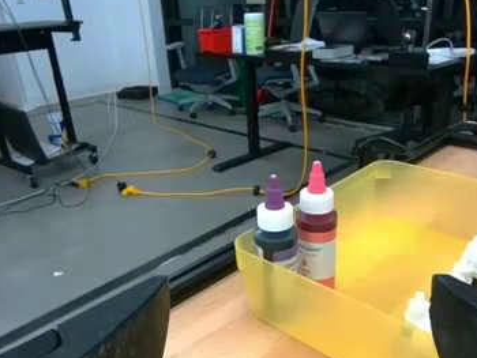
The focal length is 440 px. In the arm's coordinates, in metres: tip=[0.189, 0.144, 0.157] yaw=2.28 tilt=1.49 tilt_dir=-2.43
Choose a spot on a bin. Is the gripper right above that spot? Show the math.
Bin: pixel (410, 249)
Spot straight below the gripper: below the image
Offset right in the image ≈ 0.145 m
Offset up in the image ≈ 0.316 m
Image right, in the arm's axes = (cos(yaw), sin(yaw)) = (cos(2.28), sin(2.28)) = (-0.651, 0.759)
Image up, in the arm's axes = (-sin(yaw), cos(yaw)) = (-0.759, -0.651)
Move = offset right × image right + offset up × image up = 0.145 × (-0.651, 0.759) + 0.316 × (-0.759, -0.651) = (-0.334, -0.096) m
Goal = tip + move = (0.189, 0.144) + (-0.334, -0.096) = (-0.145, 0.048) m
Distance to move = √((-0.334)² + (-0.096)²) = 0.348 m
Lined up (within 0.02 m)? 0.348 ≥ 0.02, so no
